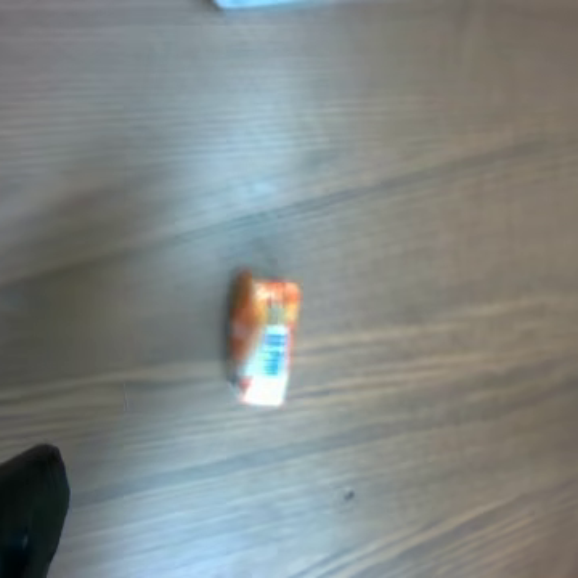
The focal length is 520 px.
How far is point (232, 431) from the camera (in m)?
0.35
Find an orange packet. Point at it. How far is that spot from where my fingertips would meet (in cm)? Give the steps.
Where the fingertips would meet: at (326, 475), depth ≈ 9.5 cm
Orange packet: at (267, 299), depth ≈ 29.6 cm
Forward = object depth − fingertip depth = 29.6 − 9.5 = 20.1 cm
Right of the fingertips ≈ -3.6 cm
Down from the fingertips ≈ -2.9 cm
Straight-line distance = √(forward² + right² + down²) = √(20.1² + (-3.6)² + (-2.9)²) = 20.6 cm
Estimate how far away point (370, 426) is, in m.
0.38
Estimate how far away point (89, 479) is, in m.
0.33
